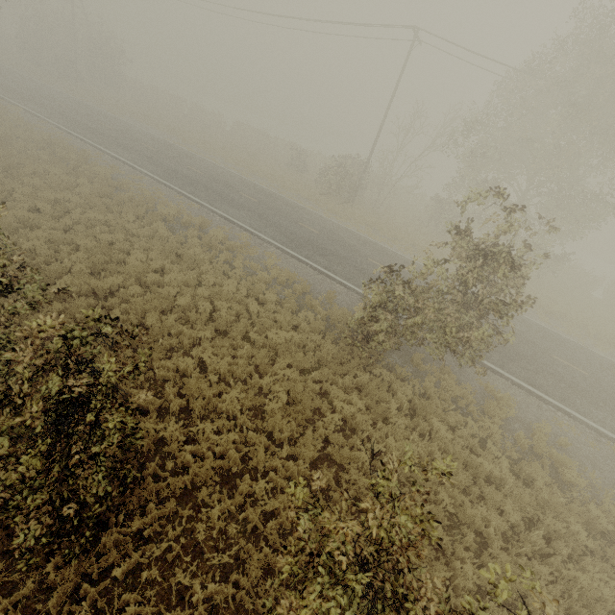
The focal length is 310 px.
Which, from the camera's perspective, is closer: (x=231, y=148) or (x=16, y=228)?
(x=16, y=228)

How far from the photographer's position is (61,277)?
10.1m

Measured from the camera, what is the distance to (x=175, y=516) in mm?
5910

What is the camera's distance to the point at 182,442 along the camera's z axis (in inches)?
267

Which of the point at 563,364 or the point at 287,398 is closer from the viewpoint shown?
the point at 287,398

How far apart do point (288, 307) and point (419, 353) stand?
17.8ft

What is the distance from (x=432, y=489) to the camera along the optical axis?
7258 mm

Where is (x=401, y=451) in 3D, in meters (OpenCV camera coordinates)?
(2.38, 3.65, 7.82)

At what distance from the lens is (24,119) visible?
2144 centimetres

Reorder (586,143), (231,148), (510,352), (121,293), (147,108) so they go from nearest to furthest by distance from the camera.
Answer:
(121,293), (510,352), (586,143), (231,148), (147,108)

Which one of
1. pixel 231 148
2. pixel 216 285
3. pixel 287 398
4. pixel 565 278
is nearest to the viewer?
pixel 287 398

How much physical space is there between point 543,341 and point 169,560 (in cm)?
1754

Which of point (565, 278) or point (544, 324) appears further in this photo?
point (565, 278)

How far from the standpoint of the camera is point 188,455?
657 cm

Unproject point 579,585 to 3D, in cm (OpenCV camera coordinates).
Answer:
(564, 576, 636)

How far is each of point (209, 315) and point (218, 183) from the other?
554 inches

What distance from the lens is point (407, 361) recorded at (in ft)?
37.6

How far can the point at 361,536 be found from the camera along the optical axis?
3.29 meters

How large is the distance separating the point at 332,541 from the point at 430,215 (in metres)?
27.9
